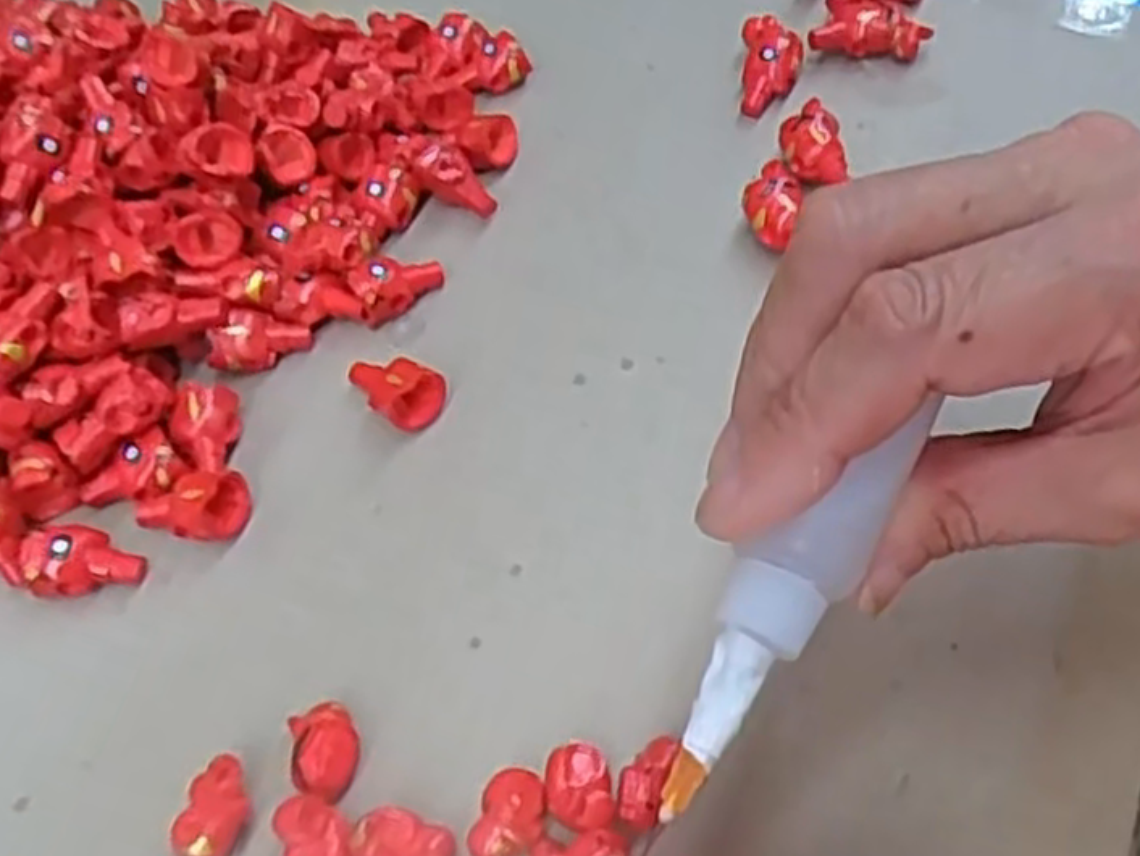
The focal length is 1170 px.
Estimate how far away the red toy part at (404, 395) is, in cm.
30.4
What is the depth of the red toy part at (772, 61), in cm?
36.9
